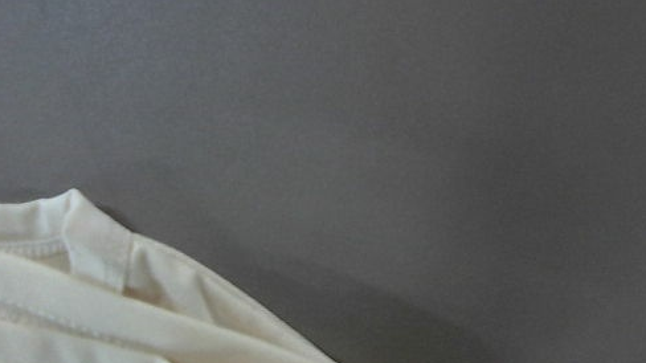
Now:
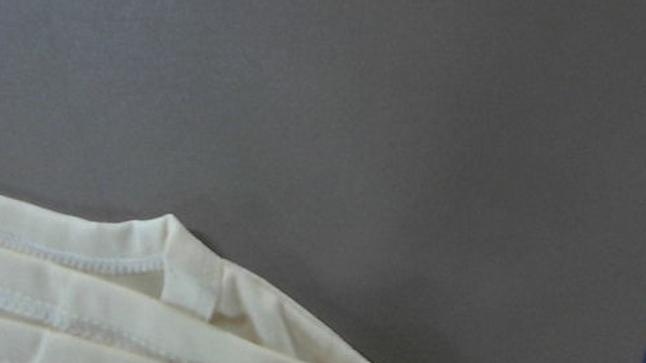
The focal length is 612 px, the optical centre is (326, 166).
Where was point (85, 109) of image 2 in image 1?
[79, 80]
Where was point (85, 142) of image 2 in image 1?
[80, 117]
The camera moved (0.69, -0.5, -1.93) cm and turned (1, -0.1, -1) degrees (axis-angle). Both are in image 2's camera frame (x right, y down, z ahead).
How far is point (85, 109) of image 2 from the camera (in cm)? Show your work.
Match in image 1: (79, 80)
Lens distortion: small
Without the rotation = (79, 80) rotated by (-1, 0.1, 1) degrees = (82, 87)
Disparity in y = 87 - 109 = -22 px
Pixels from centre = 87 - 166 = -79 px
Depth = (focal length * move down - pixels from centre * move ahead) / disparity = (612 * (-0.5) - (-79) * (-1.93)) / (-22) = (-306 - 152.47) / (-22) = -458.47 / (-22) = 20.8 cm
